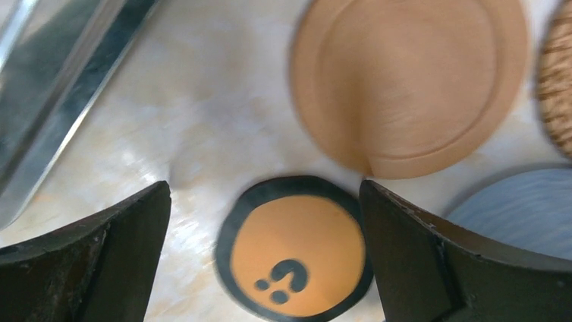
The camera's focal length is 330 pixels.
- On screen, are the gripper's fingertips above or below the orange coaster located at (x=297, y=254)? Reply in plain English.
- The gripper's fingertips appear above the orange coaster located at (x=297, y=254) in the picture.
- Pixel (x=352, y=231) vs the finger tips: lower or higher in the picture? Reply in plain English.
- In the picture, pixel (x=352, y=231) appears lower than the finger tips.
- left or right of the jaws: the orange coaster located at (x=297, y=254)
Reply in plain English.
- Right, that's it.
